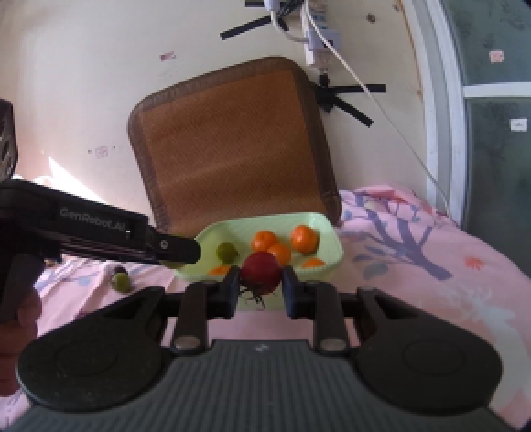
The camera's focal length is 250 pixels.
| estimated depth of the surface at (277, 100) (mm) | 434 |
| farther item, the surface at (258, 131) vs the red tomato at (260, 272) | surface at (258, 131) |
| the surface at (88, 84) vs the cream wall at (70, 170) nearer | surface at (88, 84) |
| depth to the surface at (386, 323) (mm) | 61 |
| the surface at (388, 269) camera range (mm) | 267 |
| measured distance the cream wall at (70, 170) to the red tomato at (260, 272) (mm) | 620 |
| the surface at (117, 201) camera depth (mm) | 519 |
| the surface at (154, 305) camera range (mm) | 74 |
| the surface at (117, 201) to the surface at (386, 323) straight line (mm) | 597 |
